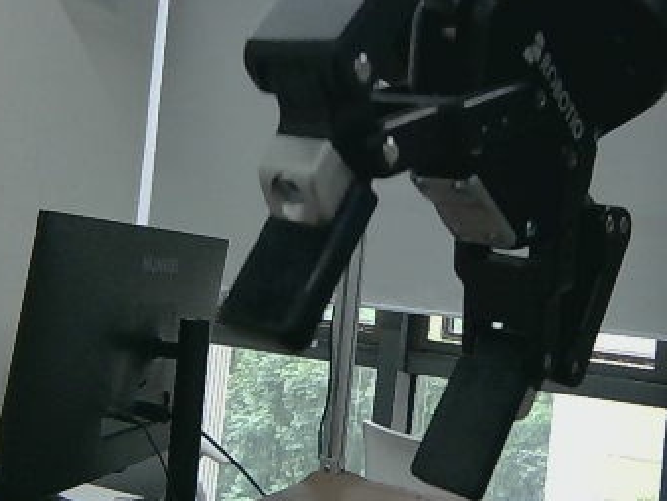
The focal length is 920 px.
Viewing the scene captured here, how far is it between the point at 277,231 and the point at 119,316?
97.3 cm

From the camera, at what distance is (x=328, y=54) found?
0.584ft

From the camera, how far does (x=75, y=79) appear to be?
8.430 ft

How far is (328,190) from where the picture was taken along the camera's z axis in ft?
0.62

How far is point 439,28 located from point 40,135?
2.40 metres

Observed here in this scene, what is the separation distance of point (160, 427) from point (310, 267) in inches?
44.32

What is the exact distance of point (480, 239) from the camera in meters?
0.25

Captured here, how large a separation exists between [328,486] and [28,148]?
1.49 meters

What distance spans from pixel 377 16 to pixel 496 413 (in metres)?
0.12

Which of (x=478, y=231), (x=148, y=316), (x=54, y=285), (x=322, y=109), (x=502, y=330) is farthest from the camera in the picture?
(x=148, y=316)

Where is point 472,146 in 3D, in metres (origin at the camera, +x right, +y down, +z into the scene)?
(0.033, -0.025, 0.215)

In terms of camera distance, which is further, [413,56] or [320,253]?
[413,56]

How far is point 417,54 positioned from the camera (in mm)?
218

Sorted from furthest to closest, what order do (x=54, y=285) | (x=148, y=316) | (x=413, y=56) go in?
(x=148, y=316) → (x=54, y=285) → (x=413, y=56)

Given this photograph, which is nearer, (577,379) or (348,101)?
(348,101)

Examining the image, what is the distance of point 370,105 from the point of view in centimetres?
19.2

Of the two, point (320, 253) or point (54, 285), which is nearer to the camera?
point (320, 253)

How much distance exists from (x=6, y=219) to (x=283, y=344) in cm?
234.3

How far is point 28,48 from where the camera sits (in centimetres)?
239.5

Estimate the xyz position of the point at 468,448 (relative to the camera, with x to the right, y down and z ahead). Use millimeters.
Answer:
(38, 56, 258)

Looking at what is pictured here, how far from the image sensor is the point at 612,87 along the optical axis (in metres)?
0.25

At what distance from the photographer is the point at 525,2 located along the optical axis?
0.755 feet

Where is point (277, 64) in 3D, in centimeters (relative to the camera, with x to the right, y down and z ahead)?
(-1.1, -3.8, 18.8)
